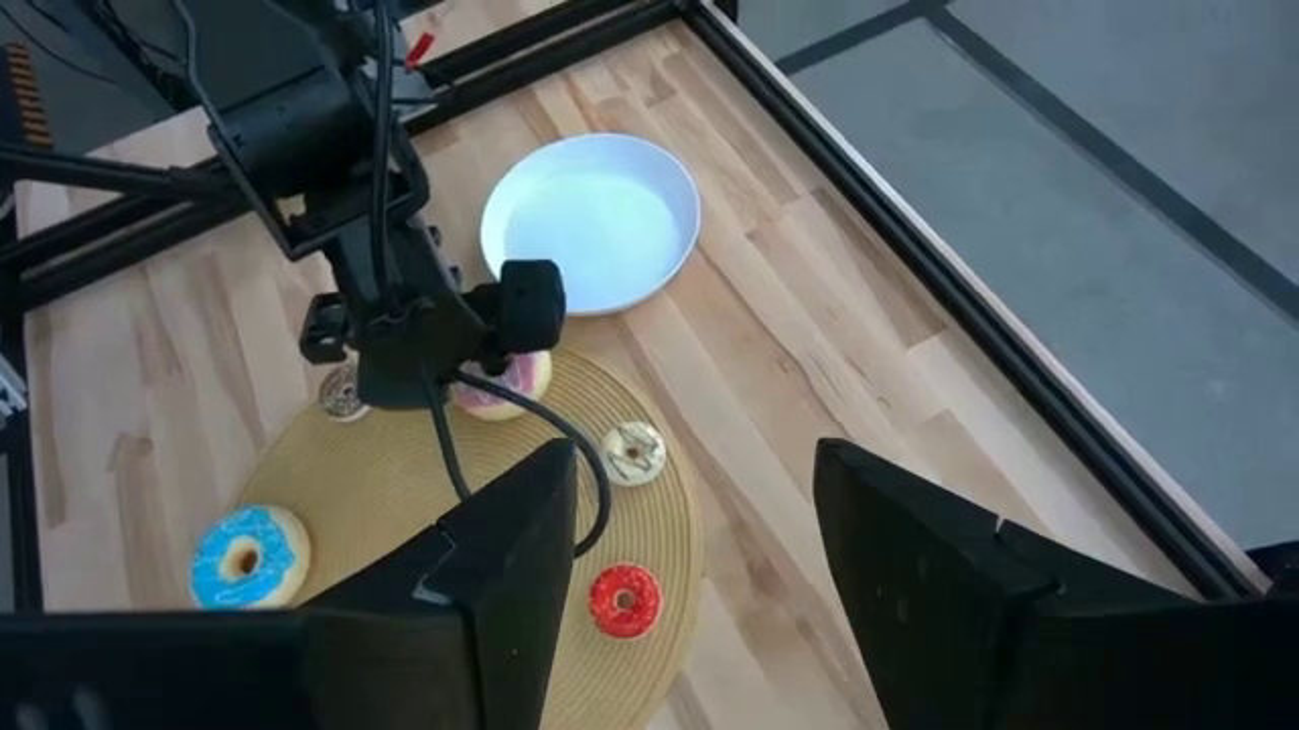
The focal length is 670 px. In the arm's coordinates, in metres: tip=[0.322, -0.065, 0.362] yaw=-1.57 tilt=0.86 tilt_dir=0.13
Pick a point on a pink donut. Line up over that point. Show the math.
Pink donut: at (536, 374)
Spot straight below the gripper: (748, 656)
Error right in the image ≈ -0.146 m
Error up in the image ≈ 0.197 m
Image right, in the arm's axes = (cos(yaw), sin(yaw)) = (cos(-1.57), sin(-1.57)) = (0.001, -1.000)
Image up, in the arm's axes = (-sin(yaw), cos(yaw)) = (1.000, 0.001)
Move = error right · image right + error up · image up = -0.146 · (0.001, -1.000) + 0.197 · (1.000, 0.001) = (0.197, 0.146) m
Target = tip + move = (0.322, -0.065) + (0.197, 0.146) = (0.519, 0.081) m
Length of the move = √(0.197² + 0.146²) = 0.245 m
Lined up already (within 0.02 m)? 0.245 ≥ 0.02, so no
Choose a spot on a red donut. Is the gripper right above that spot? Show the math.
Red donut: at (622, 599)
Spot straight below the gripper: (748, 656)
Error right in the image ≈ -0.082 m
Error up in the image ≈ 0.036 m
Image right, in the arm's axes = (cos(yaw), sin(yaw)) = (cos(-1.57), sin(-1.57)) = (0.001, -1.000)
Image up, in the arm's axes = (-sin(yaw), cos(yaw)) = (1.000, 0.001)
Move = error right · image right + error up · image up = -0.082 · (0.001, -1.000) + 0.036 · (1.000, 0.001) = (0.036, 0.082) m
Target = tip + move = (0.322, -0.065) + (0.036, 0.082) = (0.358, 0.017) m
Length of the move = √(0.036² + 0.082²) = 0.090 m
Lined up (within 0.02 m)? 0.090 ≥ 0.02, so no
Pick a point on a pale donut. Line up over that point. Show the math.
Pale donut: at (634, 453)
Spot straight below the gripper: (748, 656)
Error right in the image ≈ -0.074 m
Error up in the image ≈ 0.138 m
Image right, in the arm's axes = (cos(yaw), sin(yaw)) = (cos(-1.57), sin(-1.57)) = (0.001, -1.000)
Image up, in the arm's axes = (-sin(yaw), cos(yaw)) = (1.000, 0.001)
Move = error right · image right + error up · image up = -0.074 · (0.001, -1.000) + 0.138 · (1.000, 0.001) = (0.138, 0.074) m
Target = tip + move = (0.322, -0.065) + (0.138, 0.074) = (0.460, 0.009) m
Length of the move = √(0.138² + 0.074²) = 0.157 m
Lined up already (within 0.02 m)? 0.157 ≥ 0.02, so no
